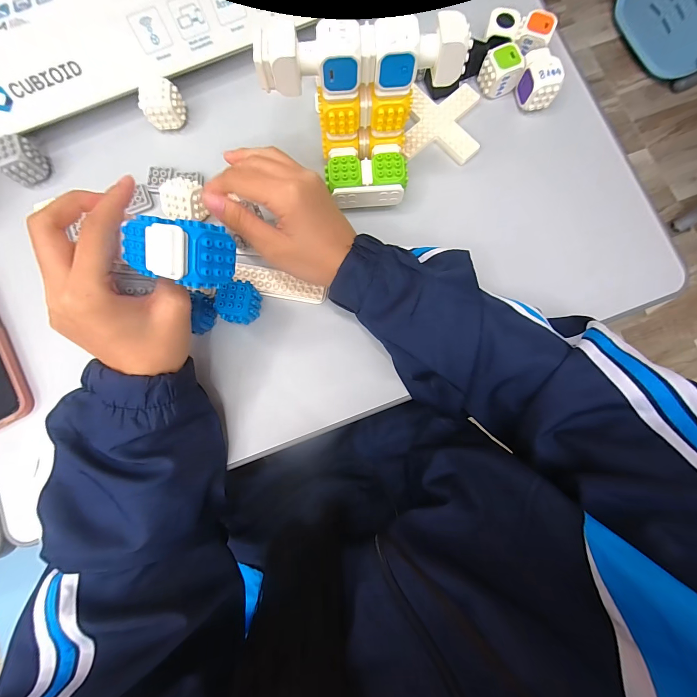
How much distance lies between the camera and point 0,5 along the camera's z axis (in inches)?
11.39

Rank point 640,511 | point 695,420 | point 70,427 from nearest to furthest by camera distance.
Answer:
point 640,511 → point 695,420 → point 70,427

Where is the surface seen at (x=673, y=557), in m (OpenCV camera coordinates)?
(0.166, 0.107, 0.164)

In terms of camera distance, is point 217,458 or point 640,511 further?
point 217,458

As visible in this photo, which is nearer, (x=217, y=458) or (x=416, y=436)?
(x=217, y=458)

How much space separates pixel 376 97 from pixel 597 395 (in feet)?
0.925

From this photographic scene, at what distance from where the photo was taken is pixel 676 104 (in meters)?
1.016

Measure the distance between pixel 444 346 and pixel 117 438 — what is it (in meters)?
0.249

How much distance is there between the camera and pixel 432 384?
0.276 m

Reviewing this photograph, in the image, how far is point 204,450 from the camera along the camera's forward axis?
10.56 inches

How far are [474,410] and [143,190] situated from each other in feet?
1.283

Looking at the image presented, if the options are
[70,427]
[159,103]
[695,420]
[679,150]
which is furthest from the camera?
[679,150]

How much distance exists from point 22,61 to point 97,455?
0.360 m

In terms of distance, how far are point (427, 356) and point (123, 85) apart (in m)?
0.391

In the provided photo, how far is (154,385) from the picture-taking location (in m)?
0.228

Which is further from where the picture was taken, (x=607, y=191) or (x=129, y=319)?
(x=607, y=191)

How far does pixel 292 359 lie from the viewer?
1.021ft

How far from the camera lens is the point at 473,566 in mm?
208

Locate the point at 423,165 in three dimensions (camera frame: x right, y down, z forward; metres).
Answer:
(0.078, -0.189, 0.333)

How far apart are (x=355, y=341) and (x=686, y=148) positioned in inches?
53.85

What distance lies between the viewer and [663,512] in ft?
0.588

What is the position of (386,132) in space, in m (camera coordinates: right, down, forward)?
(0.033, -0.192, 0.286)

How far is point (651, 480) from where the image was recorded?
7.65 inches
